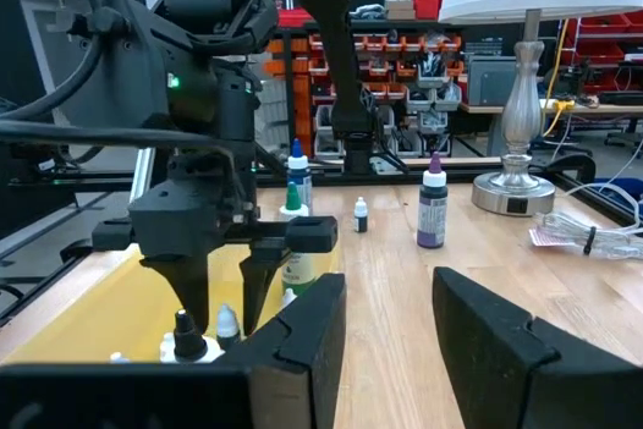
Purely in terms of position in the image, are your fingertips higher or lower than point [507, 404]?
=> Higher
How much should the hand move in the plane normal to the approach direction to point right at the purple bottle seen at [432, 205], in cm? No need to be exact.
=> 8 centimetres to the right and 10 centimetres down
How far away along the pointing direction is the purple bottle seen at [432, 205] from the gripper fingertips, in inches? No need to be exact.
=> Approx. 13 inches
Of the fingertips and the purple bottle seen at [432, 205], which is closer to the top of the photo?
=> The purple bottle seen at [432, 205]
